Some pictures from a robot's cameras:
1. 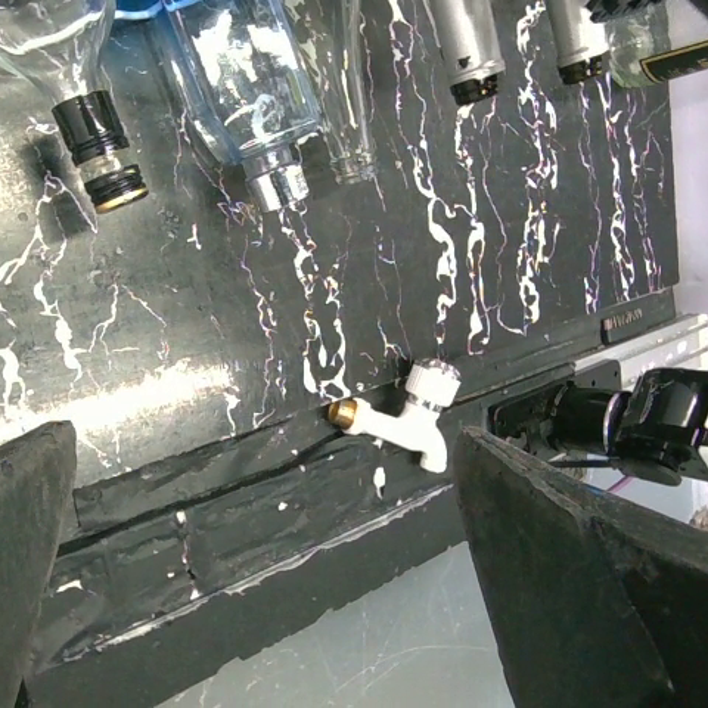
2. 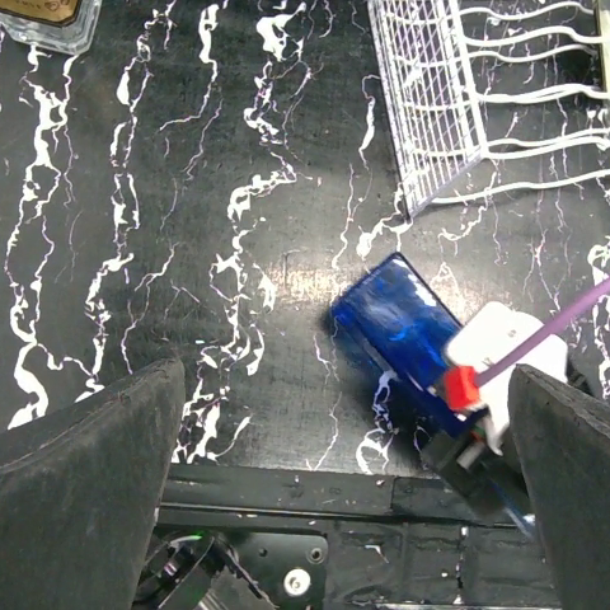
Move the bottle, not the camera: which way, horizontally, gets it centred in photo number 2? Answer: right
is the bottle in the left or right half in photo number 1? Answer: left
